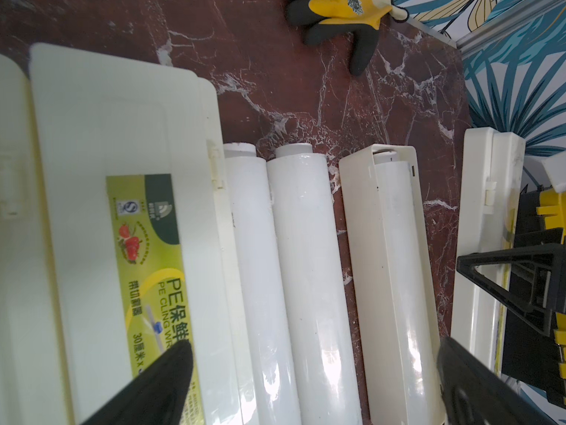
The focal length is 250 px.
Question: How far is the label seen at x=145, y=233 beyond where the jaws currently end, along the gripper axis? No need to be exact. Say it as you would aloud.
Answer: Five centimetres

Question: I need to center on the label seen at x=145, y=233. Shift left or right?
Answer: Left

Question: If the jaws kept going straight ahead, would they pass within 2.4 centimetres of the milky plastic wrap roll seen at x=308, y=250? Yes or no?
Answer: No

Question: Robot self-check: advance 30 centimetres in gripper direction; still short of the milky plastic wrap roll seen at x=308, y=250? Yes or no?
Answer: No

